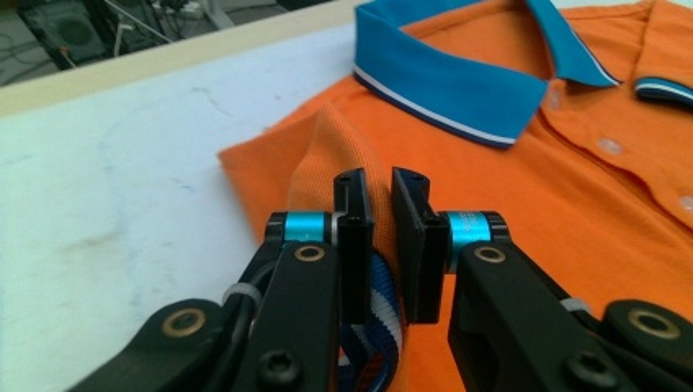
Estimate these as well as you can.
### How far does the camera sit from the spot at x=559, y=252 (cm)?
The spot at x=559, y=252 sits about 17.0 cm away.

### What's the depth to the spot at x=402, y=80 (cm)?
About 23.2 cm from the camera.

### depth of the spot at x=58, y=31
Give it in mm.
1078 mm from the camera.

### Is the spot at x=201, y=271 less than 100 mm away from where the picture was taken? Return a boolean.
false

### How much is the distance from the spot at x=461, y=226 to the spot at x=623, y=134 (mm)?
approx 199 mm

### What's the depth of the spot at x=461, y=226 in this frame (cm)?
It's roughly 8.5 cm from the lens.

